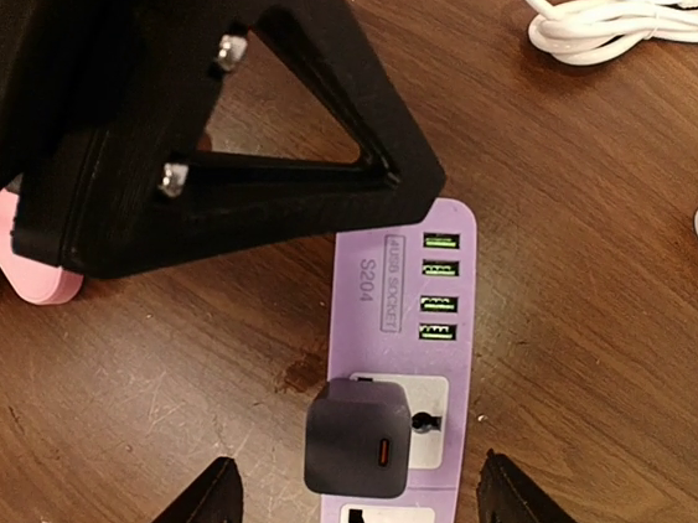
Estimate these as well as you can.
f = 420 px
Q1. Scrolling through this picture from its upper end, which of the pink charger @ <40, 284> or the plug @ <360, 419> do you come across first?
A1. the pink charger

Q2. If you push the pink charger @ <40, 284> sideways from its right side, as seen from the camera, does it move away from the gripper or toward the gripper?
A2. away from the gripper

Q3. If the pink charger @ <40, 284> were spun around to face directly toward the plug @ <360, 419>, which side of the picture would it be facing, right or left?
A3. right

